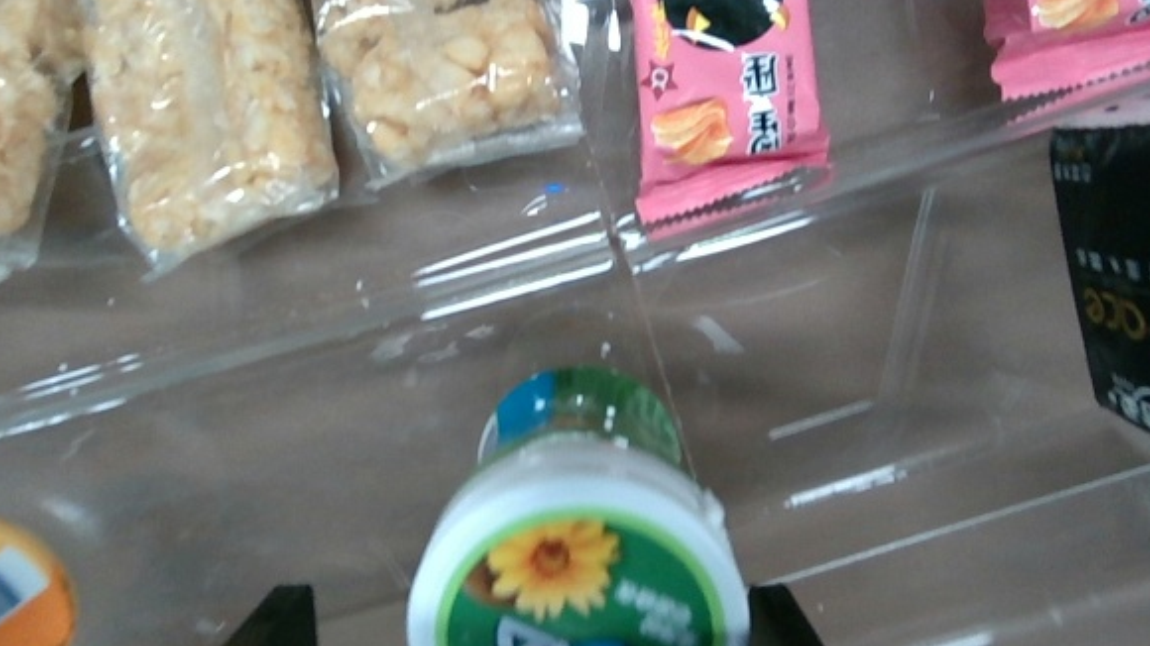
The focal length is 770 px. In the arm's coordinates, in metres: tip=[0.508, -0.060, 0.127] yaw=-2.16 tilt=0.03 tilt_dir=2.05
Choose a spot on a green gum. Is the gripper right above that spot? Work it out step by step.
Green gum: at (581, 603)
Spot straight below the gripper: (537, 594)
Error right in the picture: about 0.011 m
Error up in the picture: about 0.017 m
Picture right, in the arm's axes = (cos(yaw), sin(yaw)) = (cos(-2.16), sin(-2.16)) = (-0.556, -0.831)
Picture up, in the arm's axes = (-sin(yaw), cos(yaw)) = (0.831, -0.556)
Move = error right * picture right + error up * picture up = 0.011 * (-0.556, -0.831) + 0.017 * (0.831, -0.556) = (0.008, -0.019) m
New position = tip + move = (0.508, -0.060) + (0.008, -0.019) = (0.516, -0.079) m
Distance to move = sqrt(0.008^2 + (-0.019)^2) = 0.021 m
Lined up (within 0.02 m)? 0.021 >= 0.02, so no
